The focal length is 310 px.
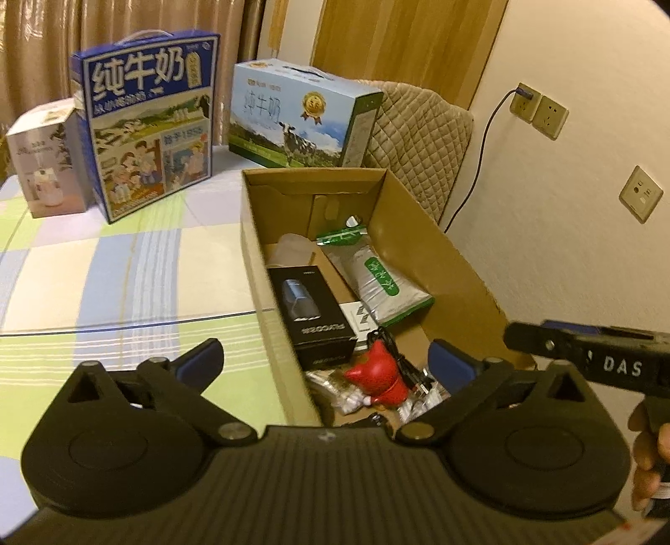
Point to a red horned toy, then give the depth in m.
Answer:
[379,375], 0.289 m

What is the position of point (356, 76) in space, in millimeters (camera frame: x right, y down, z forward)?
(69, -437, 627)

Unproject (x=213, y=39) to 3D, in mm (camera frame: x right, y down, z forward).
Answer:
(-174, -348, 366)

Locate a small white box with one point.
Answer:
(44, 163)

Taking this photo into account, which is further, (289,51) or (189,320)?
(289,51)

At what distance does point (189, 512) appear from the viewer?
3.5 cm

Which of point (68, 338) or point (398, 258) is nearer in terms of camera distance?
point (68, 338)

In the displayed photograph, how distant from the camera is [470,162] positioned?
82.8 centimetres

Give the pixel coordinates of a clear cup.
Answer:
[291,249]

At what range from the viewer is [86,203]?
1.378ft

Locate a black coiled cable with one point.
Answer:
(402, 364)

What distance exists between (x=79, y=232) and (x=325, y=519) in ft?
1.81

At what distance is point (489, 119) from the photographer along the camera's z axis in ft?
2.38

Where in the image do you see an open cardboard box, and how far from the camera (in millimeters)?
[423, 234], 383 millimeters

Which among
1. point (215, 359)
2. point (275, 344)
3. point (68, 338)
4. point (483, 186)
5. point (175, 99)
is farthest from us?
point (483, 186)

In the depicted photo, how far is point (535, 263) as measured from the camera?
0.67 meters

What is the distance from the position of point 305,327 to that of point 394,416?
0.459 feet

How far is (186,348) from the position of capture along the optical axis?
324 mm

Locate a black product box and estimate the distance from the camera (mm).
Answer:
[312, 318], 310 mm

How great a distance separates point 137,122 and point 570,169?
85.0 cm

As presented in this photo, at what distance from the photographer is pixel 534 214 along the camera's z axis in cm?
65.4

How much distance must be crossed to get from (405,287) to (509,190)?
56.1 centimetres

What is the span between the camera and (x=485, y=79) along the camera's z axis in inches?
27.40
